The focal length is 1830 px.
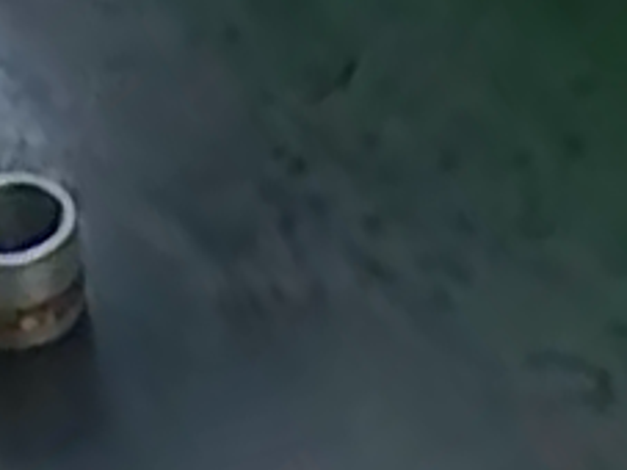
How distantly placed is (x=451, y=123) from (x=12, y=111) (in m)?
0.095

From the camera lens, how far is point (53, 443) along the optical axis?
1.088 feet

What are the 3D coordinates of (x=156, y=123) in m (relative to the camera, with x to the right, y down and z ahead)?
(-0.034, -0.024, 0.397)

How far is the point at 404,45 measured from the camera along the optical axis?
1.338 ft

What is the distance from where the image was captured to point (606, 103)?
15.59 inches

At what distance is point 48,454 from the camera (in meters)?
0.330

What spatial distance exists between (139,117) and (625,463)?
0.134m

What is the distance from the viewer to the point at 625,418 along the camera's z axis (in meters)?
0.335

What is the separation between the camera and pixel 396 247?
0.367 meters

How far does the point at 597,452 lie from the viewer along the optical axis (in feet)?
1.081

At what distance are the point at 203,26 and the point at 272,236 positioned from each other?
74 millimetres

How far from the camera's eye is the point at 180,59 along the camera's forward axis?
0.412 metres

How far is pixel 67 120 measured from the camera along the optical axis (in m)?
0.397

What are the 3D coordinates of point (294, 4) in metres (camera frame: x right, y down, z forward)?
(-0.005, -0.052, 0.419)

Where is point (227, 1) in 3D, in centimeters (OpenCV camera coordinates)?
(-2.0, -5.4, 42.4)

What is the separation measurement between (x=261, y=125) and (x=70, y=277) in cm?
6.6

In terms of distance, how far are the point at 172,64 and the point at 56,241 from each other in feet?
0.277
